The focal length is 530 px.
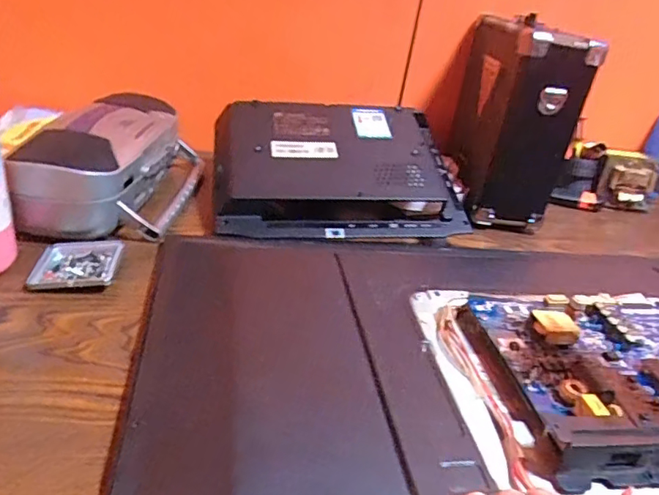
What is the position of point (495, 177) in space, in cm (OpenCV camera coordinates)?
(27.3, -11.5, 87.0)

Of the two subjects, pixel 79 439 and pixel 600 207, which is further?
pixel 600 207

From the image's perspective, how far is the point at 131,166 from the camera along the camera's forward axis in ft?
1.79

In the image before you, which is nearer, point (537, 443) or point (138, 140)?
point (537, 443)

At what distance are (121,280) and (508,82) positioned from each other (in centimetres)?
51.4

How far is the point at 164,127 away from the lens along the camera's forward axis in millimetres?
641

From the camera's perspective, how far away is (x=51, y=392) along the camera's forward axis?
14.58 inches

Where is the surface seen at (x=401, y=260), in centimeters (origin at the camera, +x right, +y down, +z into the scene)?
(7.4, 1.3, 54.1)

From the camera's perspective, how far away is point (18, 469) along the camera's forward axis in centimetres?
31.8

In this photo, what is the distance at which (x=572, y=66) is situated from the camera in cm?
60.8

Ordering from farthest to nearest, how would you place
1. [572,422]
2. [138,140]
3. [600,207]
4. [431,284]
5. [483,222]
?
[600,207]
[483,222]
[138,140]
[431,284]
[572,422]

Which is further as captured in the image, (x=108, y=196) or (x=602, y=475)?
(x=108, y=196)

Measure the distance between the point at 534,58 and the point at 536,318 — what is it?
0.32 meters

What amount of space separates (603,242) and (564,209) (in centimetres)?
8.2

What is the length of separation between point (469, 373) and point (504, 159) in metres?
0.53

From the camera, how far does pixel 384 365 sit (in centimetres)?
39.1

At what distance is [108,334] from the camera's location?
0.43m

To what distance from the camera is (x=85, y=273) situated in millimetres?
477

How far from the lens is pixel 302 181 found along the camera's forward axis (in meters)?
0.62

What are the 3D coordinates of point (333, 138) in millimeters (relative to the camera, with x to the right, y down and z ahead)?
(5, -136, 656)

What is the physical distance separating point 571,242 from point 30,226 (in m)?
0.65

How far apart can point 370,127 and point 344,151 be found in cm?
6.8

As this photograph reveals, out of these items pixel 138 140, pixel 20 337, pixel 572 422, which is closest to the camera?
pixel 572 422
